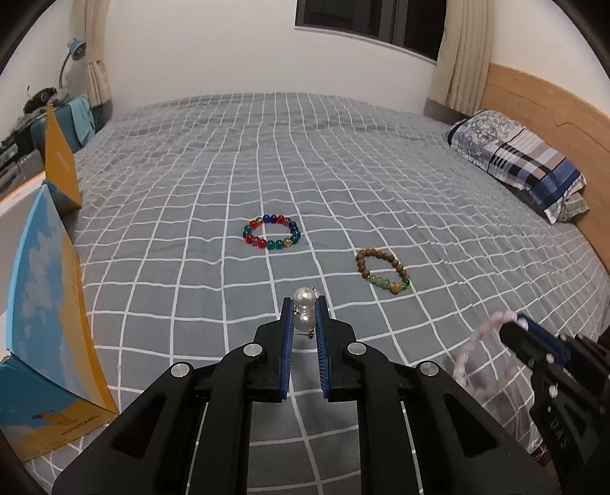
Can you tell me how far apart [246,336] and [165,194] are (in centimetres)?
27.9

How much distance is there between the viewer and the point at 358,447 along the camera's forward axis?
0.384 ft

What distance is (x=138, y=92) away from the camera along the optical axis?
0.74 m

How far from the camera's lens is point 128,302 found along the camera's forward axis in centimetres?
17.8

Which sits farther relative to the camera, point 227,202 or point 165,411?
point 227,202

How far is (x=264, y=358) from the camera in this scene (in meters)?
0.07

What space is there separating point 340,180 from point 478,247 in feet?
0.89

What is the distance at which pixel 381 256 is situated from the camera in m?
0.26

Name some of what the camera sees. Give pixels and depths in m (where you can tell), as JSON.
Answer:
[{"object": "multicoloured glass-bead bracelet", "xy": [271, 232]}, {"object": "blue-and-orange cardboard box", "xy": [45, 305]}, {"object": "grey checked bedspread", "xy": [382, 171], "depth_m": 0.507}]

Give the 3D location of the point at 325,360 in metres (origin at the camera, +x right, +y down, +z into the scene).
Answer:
(0.007, 0.038, 0.075)

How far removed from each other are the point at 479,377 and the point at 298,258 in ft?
0.74

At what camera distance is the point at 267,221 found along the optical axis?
0.29 meters

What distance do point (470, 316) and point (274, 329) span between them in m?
0.24

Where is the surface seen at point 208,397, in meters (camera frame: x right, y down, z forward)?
(-0.030, 0.046, 0.059)

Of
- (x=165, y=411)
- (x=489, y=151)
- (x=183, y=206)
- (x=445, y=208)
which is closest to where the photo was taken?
(x=165, y=411)

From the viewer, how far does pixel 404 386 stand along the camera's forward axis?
0.198 ft

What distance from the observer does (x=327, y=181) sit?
1.337 ft

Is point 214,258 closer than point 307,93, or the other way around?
point 214,258
